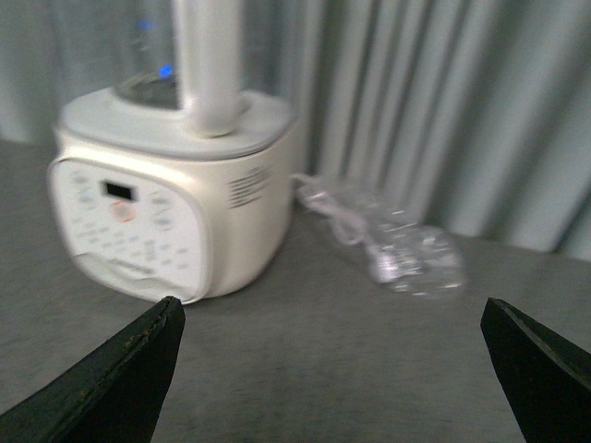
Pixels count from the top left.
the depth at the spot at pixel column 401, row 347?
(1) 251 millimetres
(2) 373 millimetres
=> 2
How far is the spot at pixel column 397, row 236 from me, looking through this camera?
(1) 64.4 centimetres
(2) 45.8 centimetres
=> 2
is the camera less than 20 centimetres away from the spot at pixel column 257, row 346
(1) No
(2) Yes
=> 1
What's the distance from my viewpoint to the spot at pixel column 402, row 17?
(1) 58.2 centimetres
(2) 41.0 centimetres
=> 2
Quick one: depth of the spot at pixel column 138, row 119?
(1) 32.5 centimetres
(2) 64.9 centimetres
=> 1
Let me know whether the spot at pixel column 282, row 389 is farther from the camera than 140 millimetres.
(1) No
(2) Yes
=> 2
